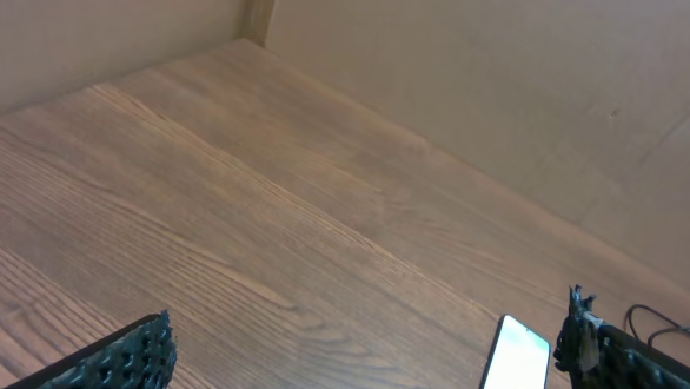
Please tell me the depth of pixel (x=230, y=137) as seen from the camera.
approximately 24.7 in
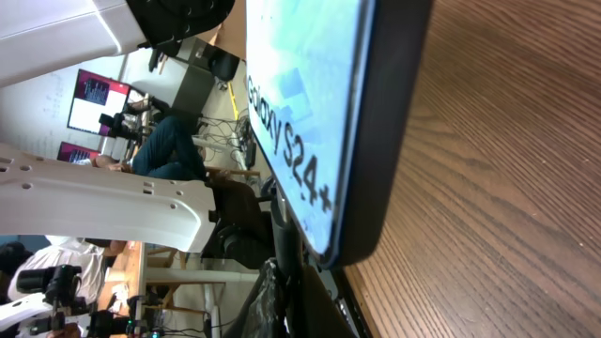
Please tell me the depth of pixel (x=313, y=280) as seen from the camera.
approximately 3.1 in
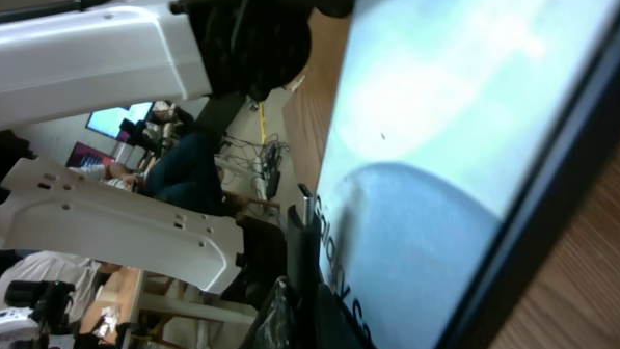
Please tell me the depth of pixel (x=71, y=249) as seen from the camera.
approximately 10.8 in
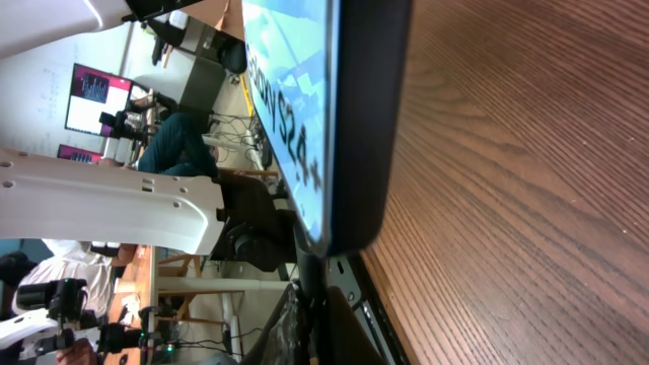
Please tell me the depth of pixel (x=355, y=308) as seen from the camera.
approximately 13.8 in
